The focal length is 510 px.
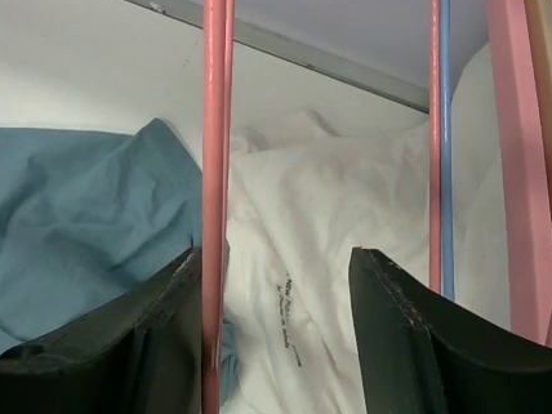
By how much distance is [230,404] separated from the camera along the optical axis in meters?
0.441

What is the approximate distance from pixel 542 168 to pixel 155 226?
367 mm

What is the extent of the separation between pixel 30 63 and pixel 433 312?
1.781 ft

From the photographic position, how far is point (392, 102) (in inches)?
20.84

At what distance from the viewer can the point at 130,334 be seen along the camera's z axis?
0.266 feet

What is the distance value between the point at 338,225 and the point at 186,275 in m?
0.368

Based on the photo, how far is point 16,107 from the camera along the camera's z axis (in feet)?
1.668

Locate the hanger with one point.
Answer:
(214,138)

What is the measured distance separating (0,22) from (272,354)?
44.6 cm

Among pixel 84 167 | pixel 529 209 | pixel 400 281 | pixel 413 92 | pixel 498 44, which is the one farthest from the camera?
pixel 413 92

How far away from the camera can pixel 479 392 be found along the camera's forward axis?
0.054 meters

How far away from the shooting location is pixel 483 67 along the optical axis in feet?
1.345

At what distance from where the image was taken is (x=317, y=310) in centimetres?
44.8

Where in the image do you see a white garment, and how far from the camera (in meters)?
(312, 228), 0.470 meters

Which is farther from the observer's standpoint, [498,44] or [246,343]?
[246,343]

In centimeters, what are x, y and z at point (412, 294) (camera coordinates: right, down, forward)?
(2.7, 1.7, 10.1)

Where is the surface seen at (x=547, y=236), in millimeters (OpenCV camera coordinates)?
(82, 9, 152)

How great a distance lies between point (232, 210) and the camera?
1.584ft

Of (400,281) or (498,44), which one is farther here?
(498,44)
